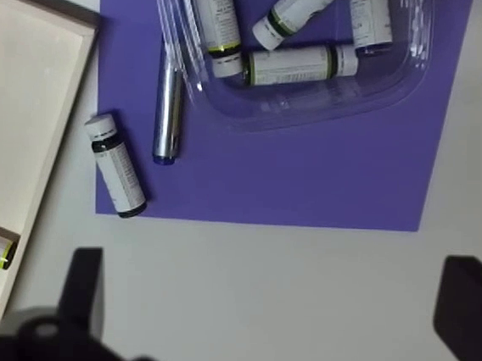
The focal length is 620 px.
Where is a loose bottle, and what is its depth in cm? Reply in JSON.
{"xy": [120, 172], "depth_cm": 46.2}
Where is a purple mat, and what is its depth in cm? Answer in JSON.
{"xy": [332, 189], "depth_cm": 48.7}
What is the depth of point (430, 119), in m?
0.464
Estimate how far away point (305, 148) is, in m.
0.474
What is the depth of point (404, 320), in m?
0.533
